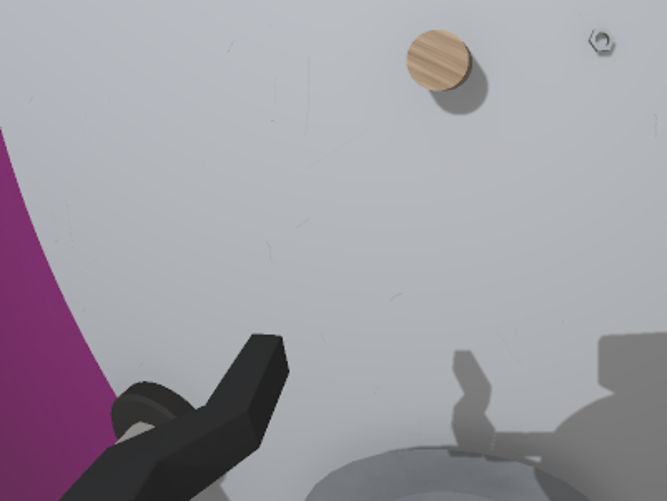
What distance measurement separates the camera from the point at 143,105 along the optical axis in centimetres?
26.2

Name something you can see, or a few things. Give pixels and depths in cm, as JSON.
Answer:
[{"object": "cylinder", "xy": [439, 60], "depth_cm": 18.1}, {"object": "plate", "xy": [434, 498], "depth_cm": 27.9}, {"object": "nut", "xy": [604, 32], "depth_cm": 16.9}]

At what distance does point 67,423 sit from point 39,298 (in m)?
0.553

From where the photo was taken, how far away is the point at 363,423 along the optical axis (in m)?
0.280

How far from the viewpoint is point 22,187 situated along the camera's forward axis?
0.322 metres

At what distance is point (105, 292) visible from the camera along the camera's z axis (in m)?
0.319

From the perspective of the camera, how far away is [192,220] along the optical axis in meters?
0.274

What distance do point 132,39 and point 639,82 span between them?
0.266m

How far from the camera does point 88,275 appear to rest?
12.63 inches

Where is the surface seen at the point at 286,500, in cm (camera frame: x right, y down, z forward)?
(-4.1, 18.1, 32.9)

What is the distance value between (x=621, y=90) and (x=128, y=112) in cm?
26.1

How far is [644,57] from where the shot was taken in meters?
0.170

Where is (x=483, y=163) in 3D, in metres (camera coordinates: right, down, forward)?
(0.066, -0.039, 0.210)

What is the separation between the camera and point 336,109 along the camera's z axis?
225mm
